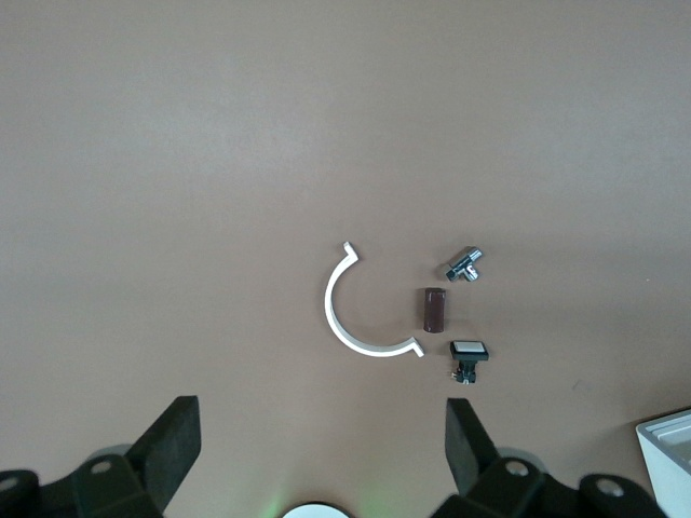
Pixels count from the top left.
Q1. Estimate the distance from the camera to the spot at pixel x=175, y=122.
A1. 23.2 inches

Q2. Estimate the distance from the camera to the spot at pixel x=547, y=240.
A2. 23.4 inches

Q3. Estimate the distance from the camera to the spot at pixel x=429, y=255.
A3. 23.9 inches

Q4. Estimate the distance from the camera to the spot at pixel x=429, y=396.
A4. 25.5 inches

